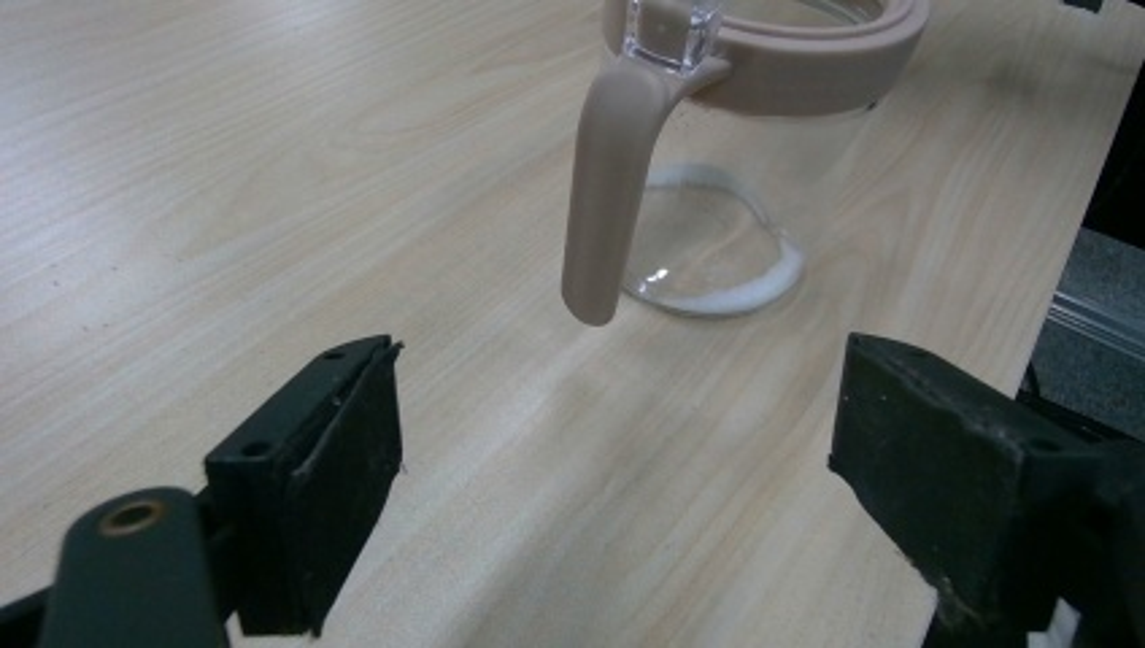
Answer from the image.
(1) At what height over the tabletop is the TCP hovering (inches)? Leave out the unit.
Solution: 2.3
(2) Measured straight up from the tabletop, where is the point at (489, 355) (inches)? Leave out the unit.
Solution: 0.0
